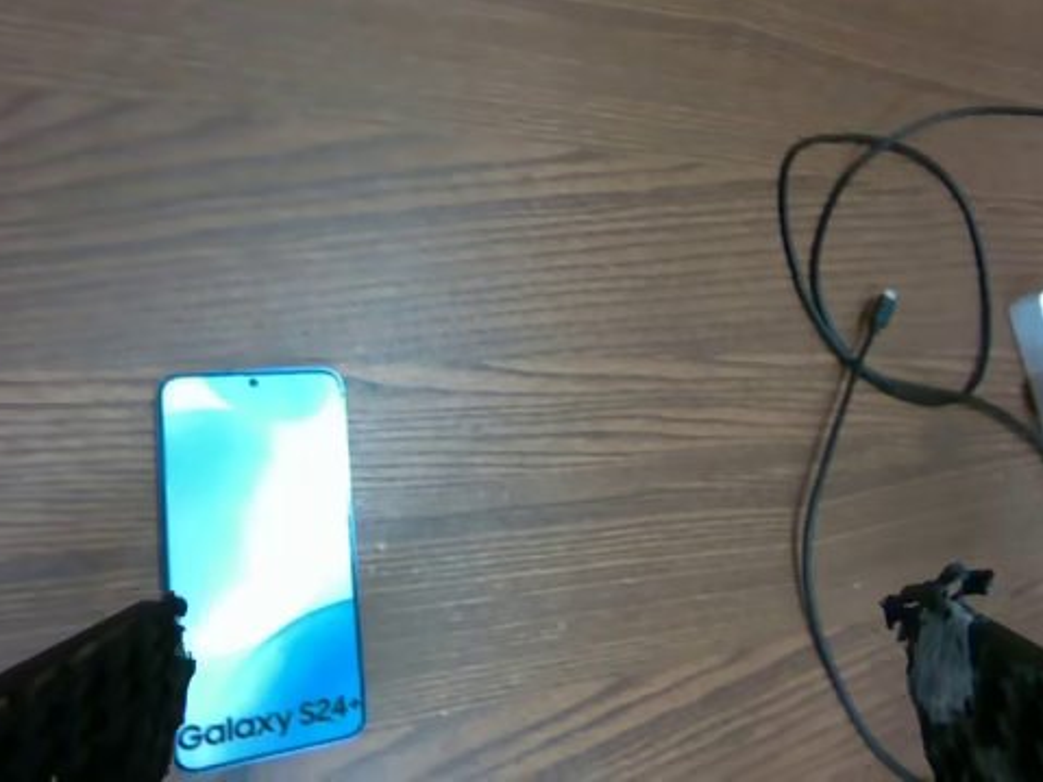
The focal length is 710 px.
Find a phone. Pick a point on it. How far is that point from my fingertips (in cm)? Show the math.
Where the fingertips would meet: pixel (517, 642), depth: about 9.5 cm
Phone: pixel (258, 545), depth: about 29.4 cm
Forward = object depth - fingertip depth = 29.4 - 9.5 = 19.9 cm
Right of the fingertips: about -11.0 cm
Down from the fingertips: about 3.0 cm
Total distance = sqrt(forward^2 + right^2 + down^2) = sqrt(19.9^2 + (-11.0)^2 + 3.0^2) = 22.9 cm
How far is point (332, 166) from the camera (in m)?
0.34
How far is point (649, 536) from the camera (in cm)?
37.5
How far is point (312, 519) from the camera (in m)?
0.30
